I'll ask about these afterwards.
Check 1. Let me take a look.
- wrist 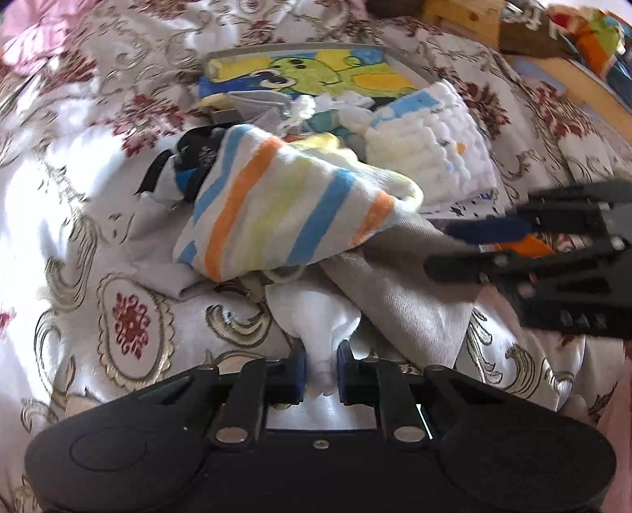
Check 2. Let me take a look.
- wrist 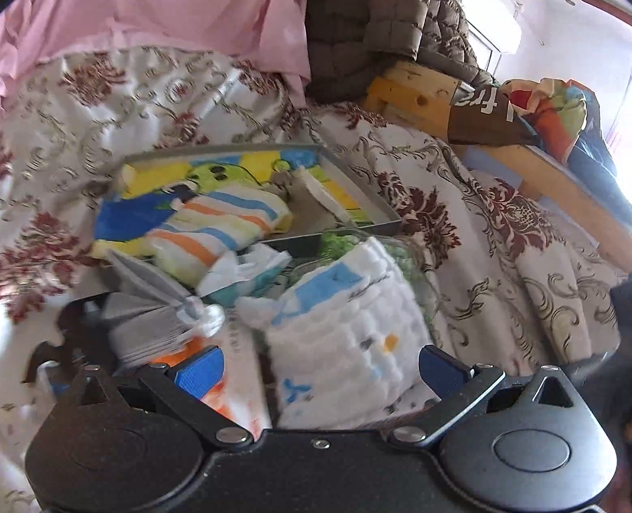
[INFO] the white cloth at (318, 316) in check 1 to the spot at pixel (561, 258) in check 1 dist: 12.0 centimeters
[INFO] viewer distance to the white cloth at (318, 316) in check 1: 15.1 centimeters
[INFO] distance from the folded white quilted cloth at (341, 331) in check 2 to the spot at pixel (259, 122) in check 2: 50.4 centimeters
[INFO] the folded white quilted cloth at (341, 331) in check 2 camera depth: 19.5 centimeters
